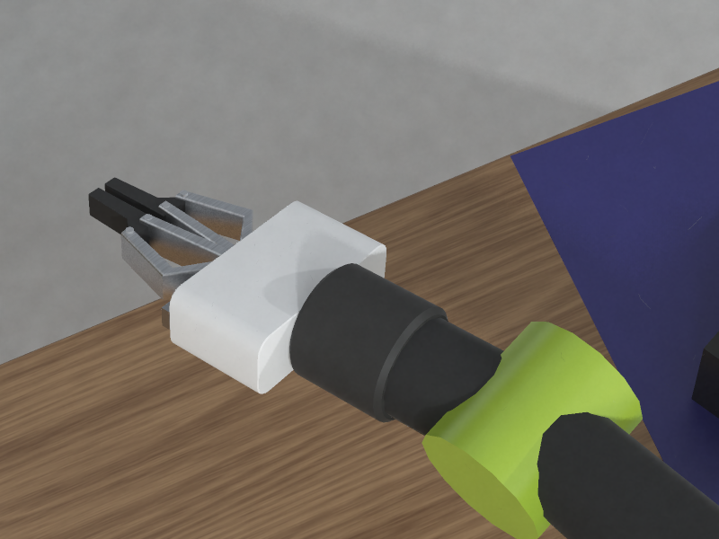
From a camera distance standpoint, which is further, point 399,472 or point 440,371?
point 399,472

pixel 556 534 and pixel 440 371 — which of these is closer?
pixel 440 371

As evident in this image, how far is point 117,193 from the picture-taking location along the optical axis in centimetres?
86.4

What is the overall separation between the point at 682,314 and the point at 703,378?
7.4 cm

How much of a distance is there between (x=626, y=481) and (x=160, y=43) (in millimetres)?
1742

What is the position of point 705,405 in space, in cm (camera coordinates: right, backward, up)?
(22.2, -97.0, -8.7)

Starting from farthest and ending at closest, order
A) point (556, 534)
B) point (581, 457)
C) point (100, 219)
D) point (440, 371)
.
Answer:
point (556, 534) → point (100, 219) → point (440, 371) → point (581, 457)

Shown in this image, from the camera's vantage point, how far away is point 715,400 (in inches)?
37.49

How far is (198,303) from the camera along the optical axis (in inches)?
30.56

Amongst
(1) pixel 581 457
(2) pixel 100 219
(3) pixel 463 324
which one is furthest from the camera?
(3) pixel 463 324

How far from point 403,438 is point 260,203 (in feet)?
3.94

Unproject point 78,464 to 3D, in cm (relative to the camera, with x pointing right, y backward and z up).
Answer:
(-18.5, -99.5, -12.9)

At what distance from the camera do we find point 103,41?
91.37 inches

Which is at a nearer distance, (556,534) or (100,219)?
(100,219)

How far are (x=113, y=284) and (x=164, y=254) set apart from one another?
1288mm

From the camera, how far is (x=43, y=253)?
7.040 ft

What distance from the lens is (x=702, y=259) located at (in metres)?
1.02

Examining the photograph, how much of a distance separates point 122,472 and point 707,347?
0.38m

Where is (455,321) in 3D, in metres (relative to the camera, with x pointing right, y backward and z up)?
(0.065, -1.020, -0.035)

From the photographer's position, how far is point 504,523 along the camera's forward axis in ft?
2.45

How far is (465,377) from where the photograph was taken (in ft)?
2.42

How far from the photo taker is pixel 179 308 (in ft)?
2.56

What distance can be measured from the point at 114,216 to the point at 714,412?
0.40m
